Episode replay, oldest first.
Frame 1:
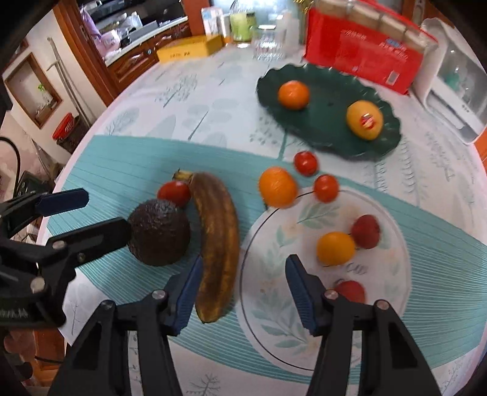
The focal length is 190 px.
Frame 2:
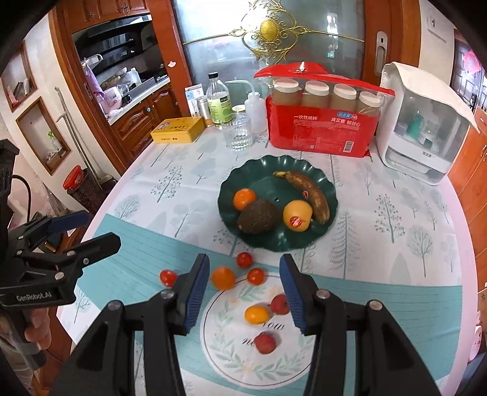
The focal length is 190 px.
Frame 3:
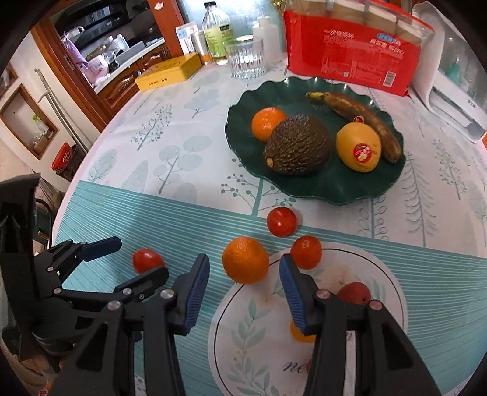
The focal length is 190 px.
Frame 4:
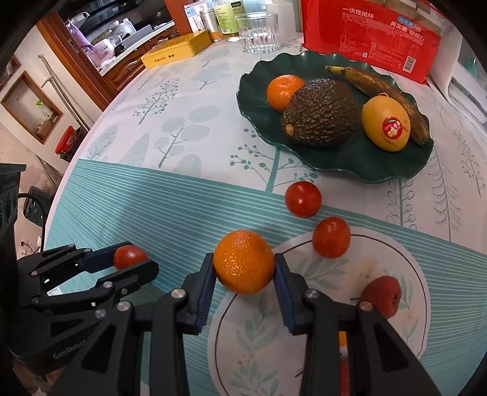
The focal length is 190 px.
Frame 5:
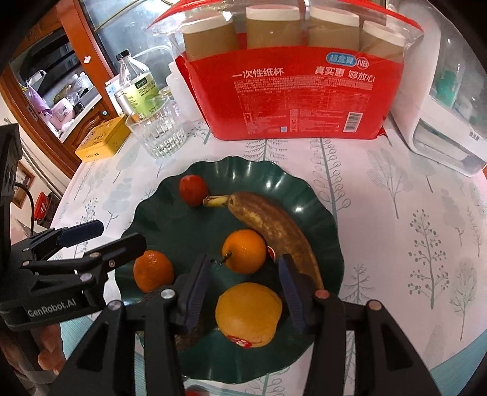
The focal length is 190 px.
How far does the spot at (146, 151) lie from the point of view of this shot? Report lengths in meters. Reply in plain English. From the lens, the spot at (146, 151) is about 0.316 m away.
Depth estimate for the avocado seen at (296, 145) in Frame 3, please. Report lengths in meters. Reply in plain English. The avocado seen at (296, 145) in Frame 3 appears at a camera distance of 0.151 m.
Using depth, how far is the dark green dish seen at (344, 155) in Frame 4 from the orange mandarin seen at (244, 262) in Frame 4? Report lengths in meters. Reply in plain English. Between the dark green dish seen at (344, 155) in Frame 4 and the orange mandarin seen at (244, 262) in Frame 4, the distance is 0.130 m.
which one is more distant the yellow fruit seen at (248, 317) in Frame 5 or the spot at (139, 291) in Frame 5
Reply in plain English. Depth comparison of the yellow fruit seen at (248, 317) in Frame 5 and the spot at (139, 291) in Frame 5: the farther is the spot at (139, 291) in Frame 5.
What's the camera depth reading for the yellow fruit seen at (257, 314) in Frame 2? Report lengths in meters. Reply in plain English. The depth of the yellow fruit seen at (257, 314) in Frame 2 is 0.243 m.
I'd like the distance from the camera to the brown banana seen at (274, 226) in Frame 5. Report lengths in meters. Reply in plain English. The image puts the brown banana seen at (274, 226) in Frame 5 at a depth of 0.160 m.
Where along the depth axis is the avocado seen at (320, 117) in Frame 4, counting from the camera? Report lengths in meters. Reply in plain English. The distance between the lens and the avocado seen at (320, 117) in Frame 4 is 0.117 m.
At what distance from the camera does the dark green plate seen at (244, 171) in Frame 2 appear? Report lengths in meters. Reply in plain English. From the lens, the dark green plate seen at (244, 171) in Frame 2 is about 0.430 m away.
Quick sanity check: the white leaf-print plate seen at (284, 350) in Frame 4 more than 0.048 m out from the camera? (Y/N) Y
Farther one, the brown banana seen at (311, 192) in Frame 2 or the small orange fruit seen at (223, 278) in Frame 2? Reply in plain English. Of the two, the brown banana seen at (311, 192) in Frame 2 and the small orange fruit seen at (223, 278) in Frame 2, the farther is the brown banana.
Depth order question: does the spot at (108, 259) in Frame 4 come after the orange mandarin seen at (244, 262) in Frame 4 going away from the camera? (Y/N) Y
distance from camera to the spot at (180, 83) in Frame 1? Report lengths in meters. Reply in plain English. The distance between the lens and the spot at (180, 83) in Frame 1 is 0.318 m.
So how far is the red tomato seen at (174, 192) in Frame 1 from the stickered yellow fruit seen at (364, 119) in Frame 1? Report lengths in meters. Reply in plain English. In the real scene, the red tomato seen at (174, 192) in Frame 1 and the stickered yellow fruit seen at (364, 119) in Frame 1 are separated by 0.243 m, point to point.
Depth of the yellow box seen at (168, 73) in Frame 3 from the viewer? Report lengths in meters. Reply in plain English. The yellow box seen at (168, 73) in Frame 3 lies at roughly 0.355 m from the camera.
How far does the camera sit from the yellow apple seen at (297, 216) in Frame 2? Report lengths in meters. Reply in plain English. The yellow apple seen at (297, 216) in Frame 2 has a depth from the camera of 0.305 m.
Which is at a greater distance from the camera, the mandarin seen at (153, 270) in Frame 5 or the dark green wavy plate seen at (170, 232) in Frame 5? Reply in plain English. Of the mandarin seen at (153, 270) in Frame 5 and the dark green wavy plate seen at (170, 232) in Frame 5, the one farther from the camera is the dark green wavy plate.
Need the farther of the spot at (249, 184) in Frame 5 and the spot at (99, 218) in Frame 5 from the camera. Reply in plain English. As for the spot at (249, 184) in Frame 5 and the spot at (99, 218) in Frame 5, the farther away is the spot at (99, 218) in Frame 5.
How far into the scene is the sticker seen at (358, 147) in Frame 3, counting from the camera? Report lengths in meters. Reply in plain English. The distance from the camera to the sticker seen at (358, 147) in Frame 3 is 0.152 m.
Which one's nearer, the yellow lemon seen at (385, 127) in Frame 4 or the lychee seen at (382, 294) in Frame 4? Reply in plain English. Comparing the yellow lemon seen at (385, 127) in Frame 4 and the lychee seen at (382, 294) in Frame 4, the smaller distance from the camera belongs to the lychee.
